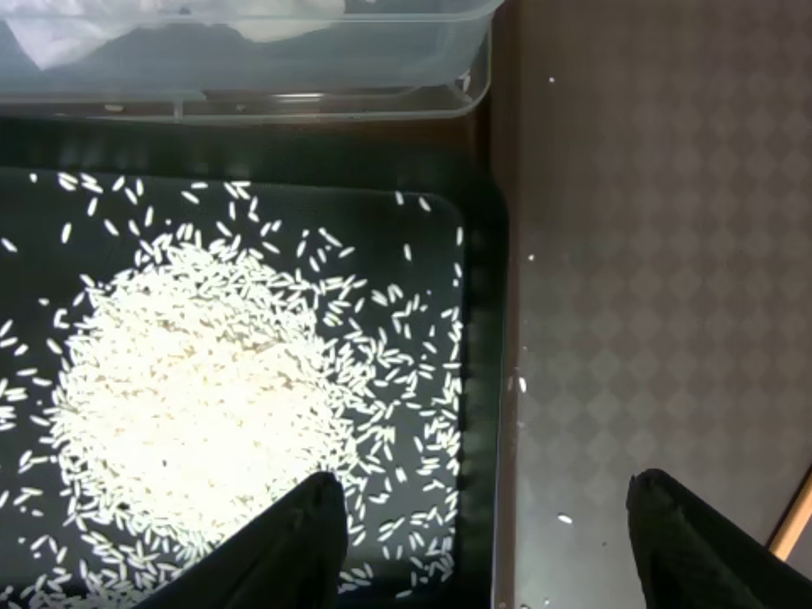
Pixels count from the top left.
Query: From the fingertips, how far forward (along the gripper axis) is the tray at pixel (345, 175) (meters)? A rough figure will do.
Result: 0.14 meters.
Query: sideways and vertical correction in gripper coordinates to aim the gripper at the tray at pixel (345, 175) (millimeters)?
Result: Left by 52 millimeters, up by 24 millimeters.
